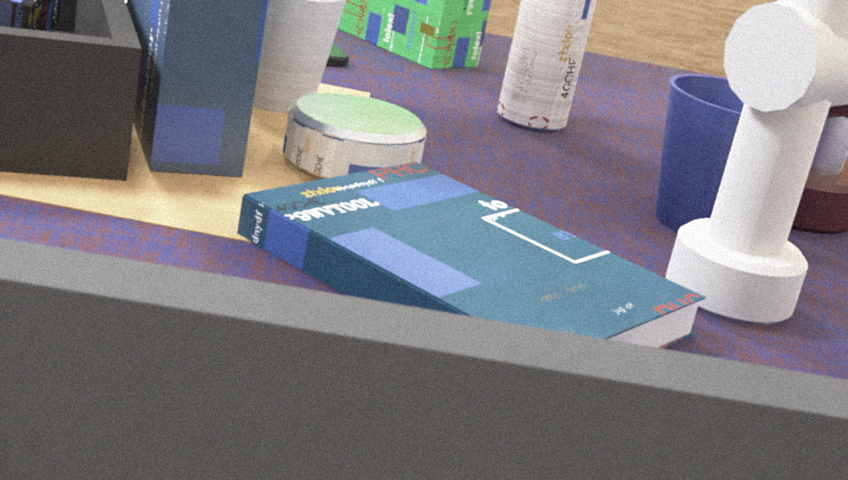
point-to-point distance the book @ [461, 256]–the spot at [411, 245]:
1 inch.
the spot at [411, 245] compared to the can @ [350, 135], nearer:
The spot at [411, 245].
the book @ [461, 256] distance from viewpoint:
25 inches.
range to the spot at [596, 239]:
30 inches.
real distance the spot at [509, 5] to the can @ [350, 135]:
116 inches.
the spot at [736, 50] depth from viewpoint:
26 inches.
